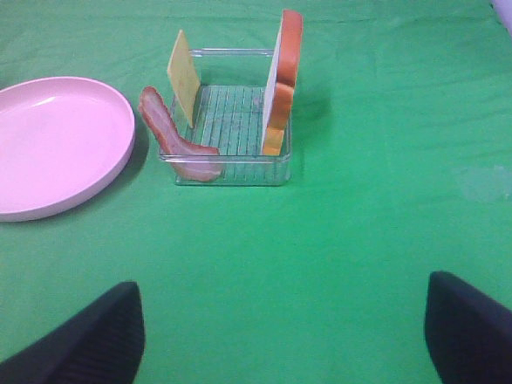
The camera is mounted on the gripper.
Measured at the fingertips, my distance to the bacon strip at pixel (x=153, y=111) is 13.6 inches.
